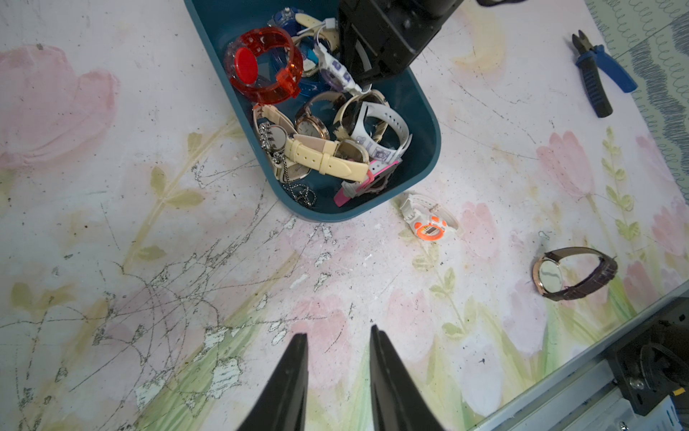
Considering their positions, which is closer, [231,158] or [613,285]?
[231,158]

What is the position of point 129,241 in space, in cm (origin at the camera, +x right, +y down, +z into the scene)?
(-17.2, 2.5, 19.7)

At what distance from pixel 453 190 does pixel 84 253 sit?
358 mm

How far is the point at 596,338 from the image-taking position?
0.30 metres

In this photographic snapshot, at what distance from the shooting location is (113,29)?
231mm

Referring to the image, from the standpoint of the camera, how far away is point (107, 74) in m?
0.22

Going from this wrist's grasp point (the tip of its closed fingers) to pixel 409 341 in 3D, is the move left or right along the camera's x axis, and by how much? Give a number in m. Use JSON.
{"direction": "right", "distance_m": 0.070}

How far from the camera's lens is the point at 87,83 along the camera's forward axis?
0.21m

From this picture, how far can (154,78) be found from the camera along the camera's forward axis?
231 millimetres

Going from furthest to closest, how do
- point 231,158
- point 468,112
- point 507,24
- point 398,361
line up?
point 507,24
point 468,112
point 231,158
point 398,361

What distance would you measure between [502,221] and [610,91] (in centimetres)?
38.2

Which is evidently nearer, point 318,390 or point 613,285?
point 318,390

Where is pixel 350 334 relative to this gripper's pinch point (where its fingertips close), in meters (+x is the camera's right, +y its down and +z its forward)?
(0.010, 0.059, 0.131)

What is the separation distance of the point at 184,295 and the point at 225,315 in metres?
0.04

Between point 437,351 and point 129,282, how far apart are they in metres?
0.28

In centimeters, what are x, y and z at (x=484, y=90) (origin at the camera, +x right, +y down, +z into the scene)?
(21.1, -16.2, 35.0)

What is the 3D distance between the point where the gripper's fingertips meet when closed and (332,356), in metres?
0.14

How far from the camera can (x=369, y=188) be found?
232mm

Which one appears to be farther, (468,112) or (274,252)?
(468,112)

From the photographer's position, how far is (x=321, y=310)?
22.5cm

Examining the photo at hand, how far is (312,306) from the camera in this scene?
0.733ft

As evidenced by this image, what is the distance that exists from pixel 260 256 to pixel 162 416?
12.7 cm

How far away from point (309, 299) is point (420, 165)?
0.16 meters

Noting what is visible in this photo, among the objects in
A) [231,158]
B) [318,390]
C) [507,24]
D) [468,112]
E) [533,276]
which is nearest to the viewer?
[318,390]

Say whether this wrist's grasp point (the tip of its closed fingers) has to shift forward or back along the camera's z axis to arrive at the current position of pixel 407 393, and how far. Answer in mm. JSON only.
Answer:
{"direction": "back", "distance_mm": 31}

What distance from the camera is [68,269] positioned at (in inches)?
7.21

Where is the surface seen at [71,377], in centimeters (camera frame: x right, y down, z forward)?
(-19.0, 11.1, 17.1)
